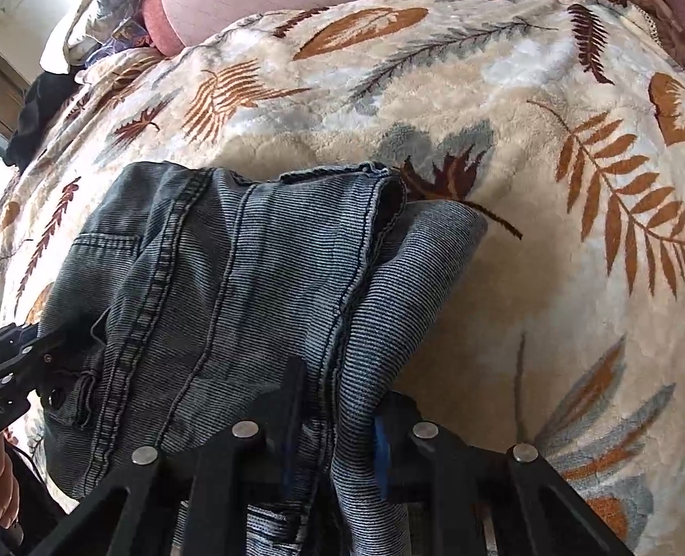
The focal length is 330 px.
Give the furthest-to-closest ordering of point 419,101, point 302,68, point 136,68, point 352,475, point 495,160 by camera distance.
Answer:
1. point 136,68
2. point 302,68
3. point 419,101
4. point 495,160
5. point 352,475

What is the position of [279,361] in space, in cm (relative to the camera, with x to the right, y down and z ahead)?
(-2.4, 3.2, 12.4)

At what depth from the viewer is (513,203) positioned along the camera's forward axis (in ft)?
0.57

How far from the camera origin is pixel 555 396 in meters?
0.13

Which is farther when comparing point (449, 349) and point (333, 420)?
point (449, 349)

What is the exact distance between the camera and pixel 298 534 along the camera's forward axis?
0.08 m

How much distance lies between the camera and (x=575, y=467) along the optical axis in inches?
4.29

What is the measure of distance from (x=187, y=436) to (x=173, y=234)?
0.310 feet

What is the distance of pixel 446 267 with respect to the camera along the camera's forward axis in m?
0.12

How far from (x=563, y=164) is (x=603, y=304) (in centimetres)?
9.6

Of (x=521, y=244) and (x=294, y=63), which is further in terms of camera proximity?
(x=294, y=63)

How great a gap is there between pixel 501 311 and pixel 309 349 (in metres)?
0.10

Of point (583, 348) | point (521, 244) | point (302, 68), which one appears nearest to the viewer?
point (583, 348)

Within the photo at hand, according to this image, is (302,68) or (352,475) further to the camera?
(302,68)

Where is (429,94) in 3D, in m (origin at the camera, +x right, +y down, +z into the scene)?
(0.069, -0.142, 0.223)

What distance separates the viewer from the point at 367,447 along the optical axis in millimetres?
92

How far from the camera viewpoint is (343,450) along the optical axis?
0.313 feet

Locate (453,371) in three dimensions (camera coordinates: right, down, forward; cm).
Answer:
(5.3, 4.4, 14.7)

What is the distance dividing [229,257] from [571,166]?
0.21 m

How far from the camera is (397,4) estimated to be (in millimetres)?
318

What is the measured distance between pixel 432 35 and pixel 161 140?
31.2 centimetres

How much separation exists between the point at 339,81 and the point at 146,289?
0.24 metres

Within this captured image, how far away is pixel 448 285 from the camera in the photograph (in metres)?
0.11
